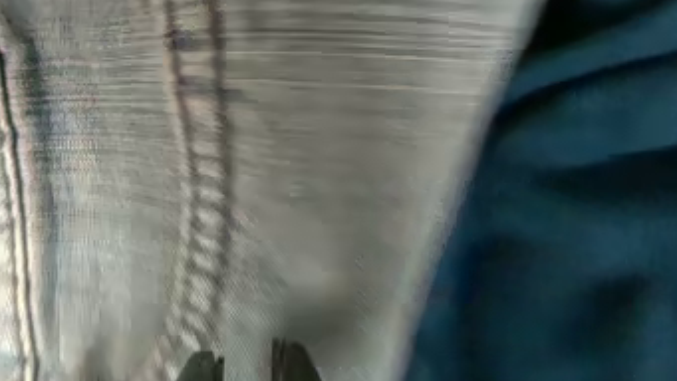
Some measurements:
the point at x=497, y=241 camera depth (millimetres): 216
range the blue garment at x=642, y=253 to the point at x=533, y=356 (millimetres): 43
